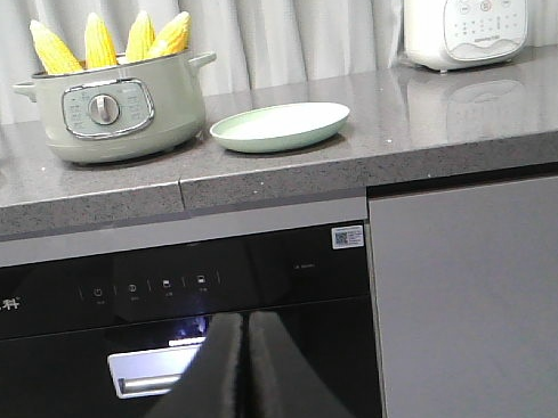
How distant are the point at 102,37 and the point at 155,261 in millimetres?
406

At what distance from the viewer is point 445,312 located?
779 millimetres

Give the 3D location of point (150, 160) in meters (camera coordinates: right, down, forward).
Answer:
(-0.185, -0.070, 0.806)

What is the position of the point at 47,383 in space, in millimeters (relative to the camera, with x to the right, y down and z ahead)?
(-337, 255, 813)

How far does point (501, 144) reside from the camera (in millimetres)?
683

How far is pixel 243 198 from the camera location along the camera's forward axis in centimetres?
70.3

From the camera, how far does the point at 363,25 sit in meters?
1.250

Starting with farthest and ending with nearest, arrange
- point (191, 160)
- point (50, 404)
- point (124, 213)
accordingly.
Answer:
point (50, 404) → point (191, 160) → point (124, 213)

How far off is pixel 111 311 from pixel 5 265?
0.152 metres

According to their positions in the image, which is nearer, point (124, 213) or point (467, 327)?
point (124, 213)

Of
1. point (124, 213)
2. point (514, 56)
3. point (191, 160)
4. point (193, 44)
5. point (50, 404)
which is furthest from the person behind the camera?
point (193, 44)

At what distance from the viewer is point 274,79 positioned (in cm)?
129.9

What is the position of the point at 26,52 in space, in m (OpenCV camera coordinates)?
(-0.570, -0.354, 1.265)

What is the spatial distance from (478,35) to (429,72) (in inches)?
4.71

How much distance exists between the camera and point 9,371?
0.804m

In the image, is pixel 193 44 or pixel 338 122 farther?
pixel 193 44

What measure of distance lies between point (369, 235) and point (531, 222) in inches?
7.79

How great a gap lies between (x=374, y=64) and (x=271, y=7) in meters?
0.261

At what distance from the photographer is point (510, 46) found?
3.504 ft

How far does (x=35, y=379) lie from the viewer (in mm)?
810

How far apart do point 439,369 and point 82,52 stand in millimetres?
996

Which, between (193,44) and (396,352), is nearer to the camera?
(396,352)

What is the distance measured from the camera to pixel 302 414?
0.079 m
